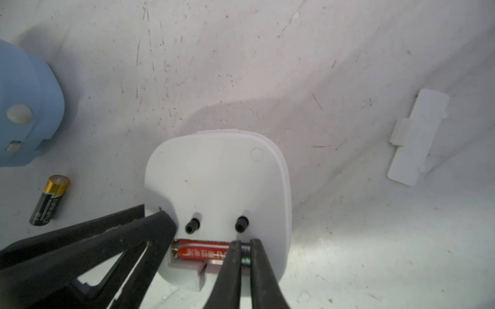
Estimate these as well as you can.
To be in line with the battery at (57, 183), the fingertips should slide 17.5 cm left.
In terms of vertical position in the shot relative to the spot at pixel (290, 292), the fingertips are further up.
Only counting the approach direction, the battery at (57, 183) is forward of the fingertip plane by 6.7 cm.
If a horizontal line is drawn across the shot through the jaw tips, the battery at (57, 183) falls above it.
